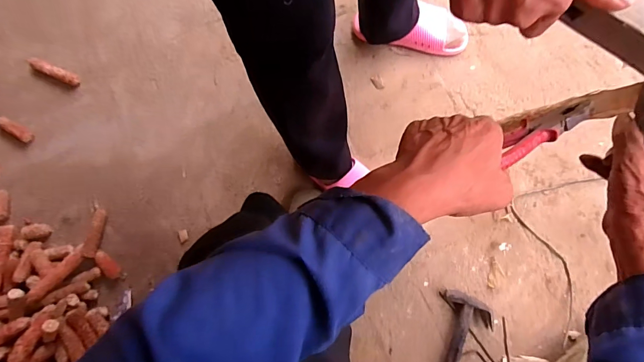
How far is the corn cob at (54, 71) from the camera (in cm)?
90.1
